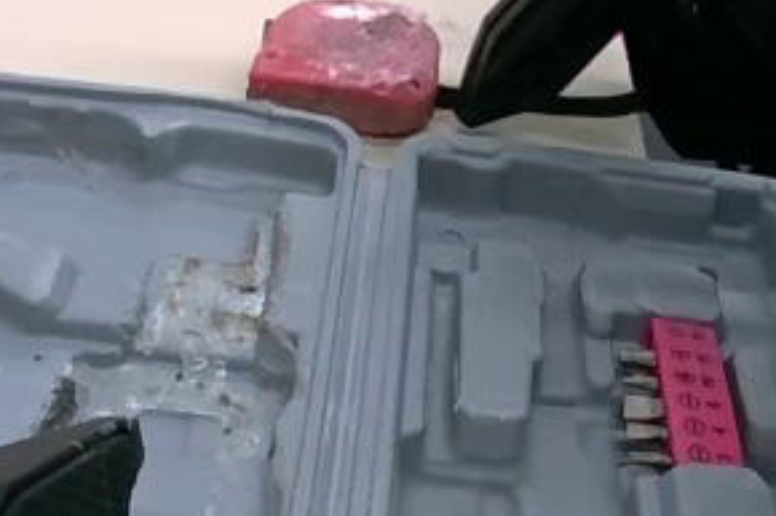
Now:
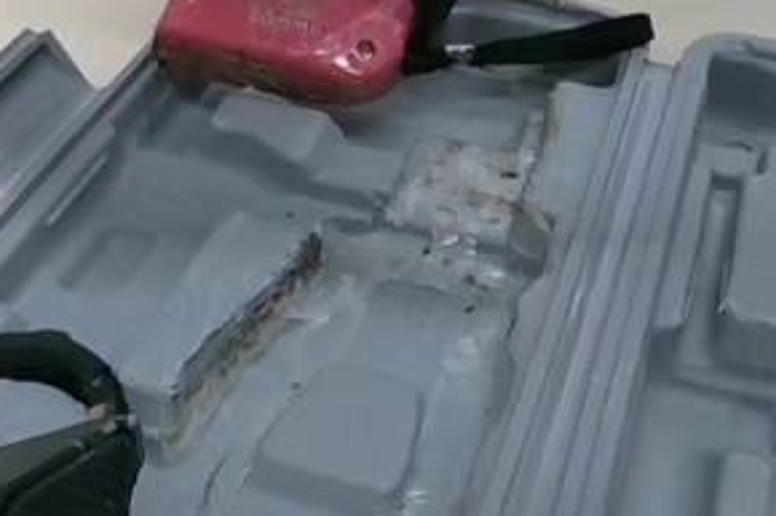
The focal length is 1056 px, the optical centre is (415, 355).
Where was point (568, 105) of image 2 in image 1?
[296, 217]
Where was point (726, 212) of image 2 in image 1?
[448, 307]
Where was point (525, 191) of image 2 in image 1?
[267, 310]
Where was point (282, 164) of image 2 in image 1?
[23, 307]
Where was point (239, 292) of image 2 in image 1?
out of view
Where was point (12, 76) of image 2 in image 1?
out of view
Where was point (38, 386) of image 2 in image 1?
out of view
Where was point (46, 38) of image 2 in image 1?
out of view
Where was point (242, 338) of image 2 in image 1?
hidden
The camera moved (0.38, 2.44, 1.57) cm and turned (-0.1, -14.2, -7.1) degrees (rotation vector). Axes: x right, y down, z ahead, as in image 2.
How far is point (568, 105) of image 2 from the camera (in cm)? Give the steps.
Match in image 1: (296, 217)
Lens distortion: small
Without the rotation = (296, 217) rotated by (0.1, 14.2, 7.1) degrees = (577, 217)
Shift in y = 217 - 105 = 112 px
Pixels from centre = 217 - 355 = -138 px
Depth = (focal length * move down - pixels from centre * move ahead) / shift = (1056 * 2.44 - (-138) * 1.57) / 112 = (2576.64 - (-216.66)) / 112 = 2793.3 / 112 = 24.9 cm
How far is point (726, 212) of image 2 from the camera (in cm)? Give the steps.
Match in image 1: (448, 307)
Lens distortion: small
Without the rotation = (448, 307) rotated by (0.1, 14.2, 7.1) degrees = (723, 325)
Shift in y = 325 - 212 = 113 px
Pixels from centre = 325 - 355 = -30 px
Depth = (focal length * move down - pixels from centre * move ahead) / shift = (1056 * 2.44 - (-30) * 1.57) / 113 = (2576.64 - (-47.1)) / 113 = 2623.74 / 113 = 23.2 cm
